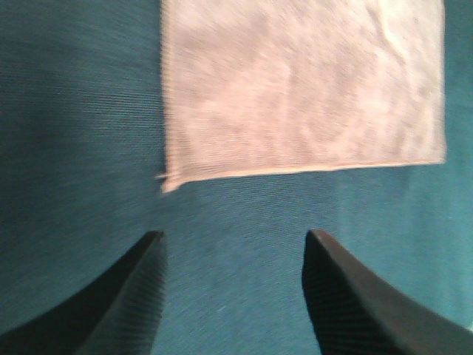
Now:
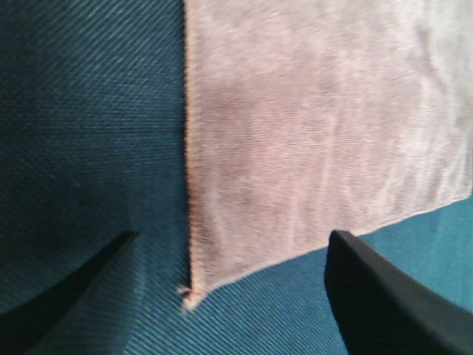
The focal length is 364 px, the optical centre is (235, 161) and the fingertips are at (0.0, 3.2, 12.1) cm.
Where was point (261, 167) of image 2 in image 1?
[226, 97]
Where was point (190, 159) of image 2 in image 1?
[165, 80]
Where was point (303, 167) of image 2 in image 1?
[263, 103]
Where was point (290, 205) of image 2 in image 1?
[252, 132]
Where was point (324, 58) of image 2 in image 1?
[278, 21]
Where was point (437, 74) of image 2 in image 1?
[392, 46]
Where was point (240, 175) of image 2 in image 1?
[208, 100]
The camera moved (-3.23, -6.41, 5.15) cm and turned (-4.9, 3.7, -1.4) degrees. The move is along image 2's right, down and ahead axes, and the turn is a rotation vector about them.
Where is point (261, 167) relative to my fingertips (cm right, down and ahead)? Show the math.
Match in image 1: (226, 97)
Lens distortion: small
Corrected for the turn = (226, 97) rotated by (4.9, -3.7, 1.4) degrees = (204, 64)
Disparity in y = 64 - 167 = -103 px
Pixels from centre = 64 - 161 = -97 px
Depth = (focal length · move down - pixels from centre · move ahead) / disparity = (364 · (-6.41) - (-97) · 5.15) / (-103) = (-2333.24 - (-499.55)) / (-103) = -1833.69 / (-103) = 17.8 cm
Right of the camera = (x - centre x) · depth / focal length = (261 - 235) · 17.8 / 364 = 1.3 cm
Down from the camera = (y - centre y) · depth / focal length = (167 - 161) · 17.8 / 364 = 0.3 cm
From the fingertips = (right, down, depth) - fingertips = (1.3, 0.3, 17.8) - (0.0, 3.2, 12.1) = (1.3, -2.9, 5.7) cm
Between the fingers? no
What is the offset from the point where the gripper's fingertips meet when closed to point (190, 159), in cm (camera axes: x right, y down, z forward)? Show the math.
Match in image 1: (165, 80)
Lens distortion: small
Corrected for the turn = (165, 80) rotated by (4.9, -3.7, 1.4) degrees = (141, 43)
Disparity in y = 43 - 159 = -116 px
Pixels from centre = 43 - 161 = -118 px
Depth = (focal length · move down - pixels from centre · move ahead) / disparity = (364 · (-6.41) - (-118) · 5.15) / (-116) = (-2333.24 - (-607.7)) / (-116) = -1725.54 / (-116) = 14.9 cm
Right of the camera = (x - centre x) · depth / focal length = (190 - 235) · 14.9 / 364 = -1.8 cm
Down from the camera = (y - centre y) · depth / focal length = (159 - 161) · 14.9 / 364 = -0.1 cm
From the fingertips = (right, down, depth) - fingertips = (-1.8, -0.1, 14.9) - (0.0, 3.2, 12.1) = (-1.8, -3.3, 2.8) cm
Between the fingers? no
